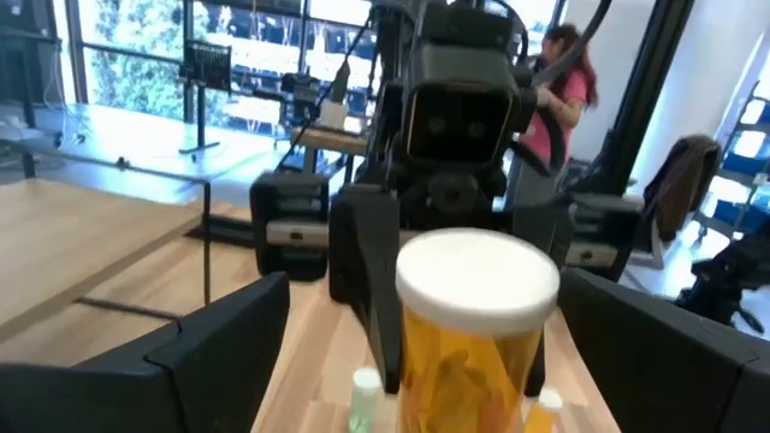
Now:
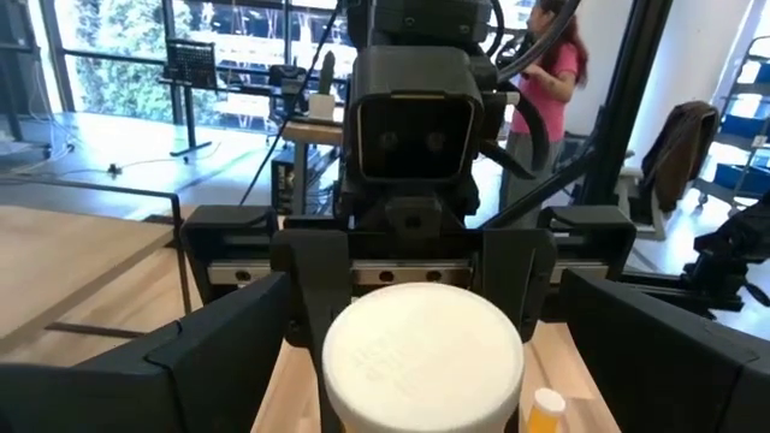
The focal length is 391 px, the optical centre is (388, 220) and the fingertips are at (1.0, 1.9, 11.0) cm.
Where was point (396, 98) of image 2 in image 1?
[447, 88]
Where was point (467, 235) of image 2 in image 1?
[493, 216]
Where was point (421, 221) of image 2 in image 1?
[459, 197]
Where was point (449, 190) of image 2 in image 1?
[482, 174]
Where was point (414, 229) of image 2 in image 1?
[452, 203]
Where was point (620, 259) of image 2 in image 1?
[626, 247]
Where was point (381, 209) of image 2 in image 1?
[424, 185]
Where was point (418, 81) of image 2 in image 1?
[467, 74]
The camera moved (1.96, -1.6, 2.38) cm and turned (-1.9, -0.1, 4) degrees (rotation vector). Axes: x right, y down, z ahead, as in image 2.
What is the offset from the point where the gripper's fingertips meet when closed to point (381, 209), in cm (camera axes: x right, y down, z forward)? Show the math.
In image 1: (424, 185)
Lens distortion: small
With the camera's turn undone = (424, 185) rotated by (1.9, 0.1, -4) degrees = (422, 169)
Parallax in x = 422 - 381 = 41 px
Pixels from centre = 422 - 388 = 34 px
Depth = (focal length * move right - pixels from centre * move ahead) / parallax = (391 * 1.96 - 34 * 2.38) / 41 = (766.36 - 80.92) / 41 = 685.44 / 41 = 16.7 cm
Right of the camera = (x - centre x) * depth / focal length = (381 - 388) * 16.7 / 391 = -0.3 cm
Down from the camera = (y - centre y) * depth / focal length = (209 - 220) * 16.7 / 391 = -0.5 cm
From the fingertips = (right, down, depth) - fingertips = (-0.3, -0.5, 16.7) - (1.0, 1.9, 11.0) = (-1.3, -2.4, 5.7) cm
Between the fingers? no
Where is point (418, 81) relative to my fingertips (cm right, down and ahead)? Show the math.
In image 1: (467, 74)
Lens distortion: small
With the camera's turn undone = (467, 74) rotated by (1.9, 0.1, -4) degrees = (458, 54)
Parallax in x = 458 - 418 = 40 px
Pixels from centre = 458 - 388 = 70 px
Depth = (focal length * move right - pixels from centre * move ahead) / parallax = (391 * 1.96 - 70 * 2.38) / 40 = (766.36 - 166.6) / 40 = 599.76 / 40 = 15.0 cm
Right of the camera = (x - centre x) * depth / focal length = (418 - 388) * 15.0 / 391 = 1.2 cm
Down from the camera = (y - centre y) * depth / focal length = (81 - 220) * 15.0 / 391 = -5.3 cm
From the fingertips = (right, down, depth) - fingertips = (1.2, -5.3, 15.0) - (1.0, 1.9, 11.0) = (0.2, -7.2, 4.0) cm
Between the fingers? no
